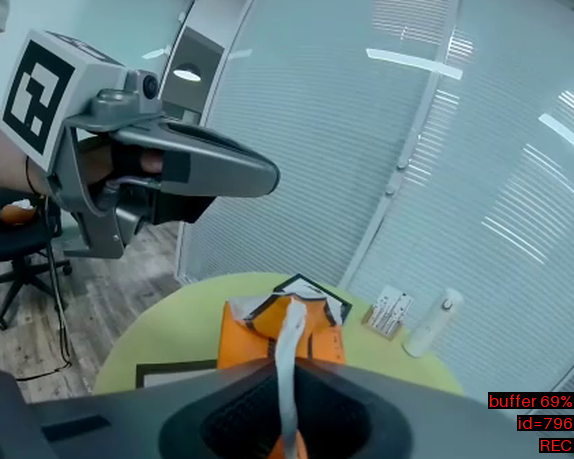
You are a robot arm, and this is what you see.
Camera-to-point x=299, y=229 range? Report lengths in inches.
32 inches
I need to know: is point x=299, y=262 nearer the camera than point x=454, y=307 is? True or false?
false
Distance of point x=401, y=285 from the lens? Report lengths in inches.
24 inches
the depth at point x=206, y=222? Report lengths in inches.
42 inches
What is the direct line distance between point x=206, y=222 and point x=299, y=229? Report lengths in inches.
21 inches
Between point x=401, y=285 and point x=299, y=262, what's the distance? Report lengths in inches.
16 inches
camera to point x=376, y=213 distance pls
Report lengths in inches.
26 inches
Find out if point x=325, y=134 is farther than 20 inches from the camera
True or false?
true
